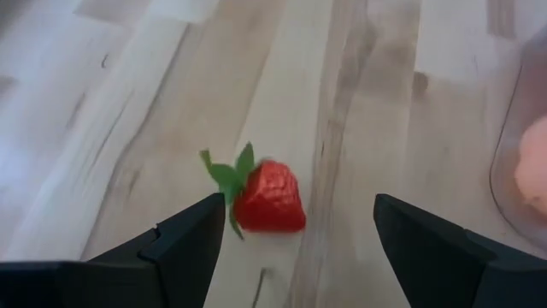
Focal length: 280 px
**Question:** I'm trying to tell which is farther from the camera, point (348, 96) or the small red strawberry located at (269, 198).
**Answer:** point (348, 96)

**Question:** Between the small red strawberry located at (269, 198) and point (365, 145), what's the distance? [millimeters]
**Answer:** 67 millimeters

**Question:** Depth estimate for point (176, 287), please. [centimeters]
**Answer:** 6.6 centimeters

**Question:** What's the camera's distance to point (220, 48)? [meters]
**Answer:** 0.172 meters

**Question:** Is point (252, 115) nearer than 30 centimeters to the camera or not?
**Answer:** yep

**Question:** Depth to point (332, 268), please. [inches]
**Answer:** 5.0 inches

